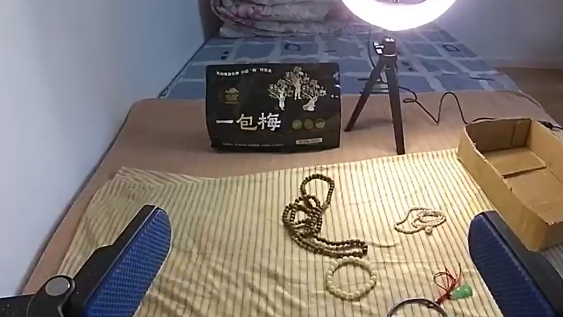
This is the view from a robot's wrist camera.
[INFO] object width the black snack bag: 152 mm.
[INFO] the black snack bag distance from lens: 613 mm.
